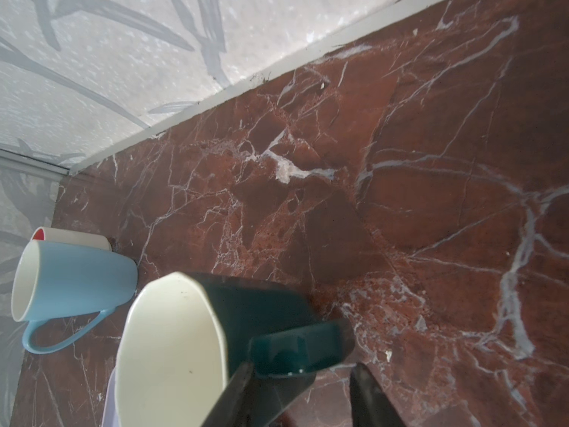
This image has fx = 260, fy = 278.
Q1. If this picture were projected onto a translucent screen, which side would the light blue mug at 71,280 be on for someone watching from behind it: left or right?
[a] right
[b] left
A1. a

Q2. After img = np.fliplr(img), which side of the handle at 304,349 is the light blue mug at 71,280 on, right or left?
[a] left
[b] right
A2. b

Q3. With only the camera's flash as light, would the light blue mug at 71,280 receive more flash light than the handle at 304,349?
[a] no
[b] yes
A3. a

